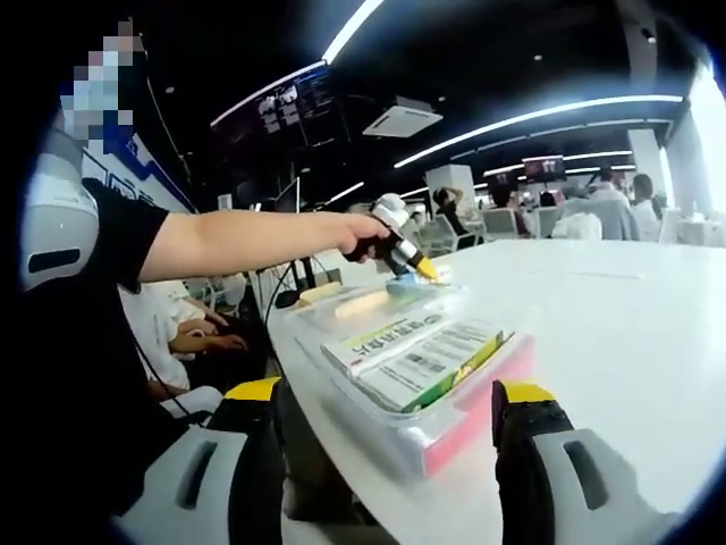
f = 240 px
[request] Which lies at the greater depth: the surface at [524, 246] or the surface at [380, 166]? Tell me briefly.
[reply] Looks like the surface at [380, 166].
[request] Which lies at the greater depth: the surface at [469, 410] or the surface at [551, 407]? Tell me briefly.
[reply] Looks like the surface at [469, 410].
[request] Which lies at the greater depth: the surface at [342, 395] or the surface at [357, 445]? Tell me briefly.
[reply] Looks like the surface at [342, 395].
[request] From where this photo was taken, how far away is the surface at [455, 153]? Round it. Tell me briefly.
[reply] It's 4.32 m away.
[request] How far apart are the surface at [342, 395] and the surface at [551, 407] in real space, point to point? Round it. Tell me briefly.
[reply] Best guess: 0.19 m.
[request] So how far is the surface at [455, 153] from the surface at [357, 445]? Round it. Tell me briefly.
[reply] Close to 5.13 m.
[request] Kindly provide the distance between the surface at [380, 166] and the surface at [524, 246]. Round it. Tell me briefly.
[reply] I get 4.33 m.
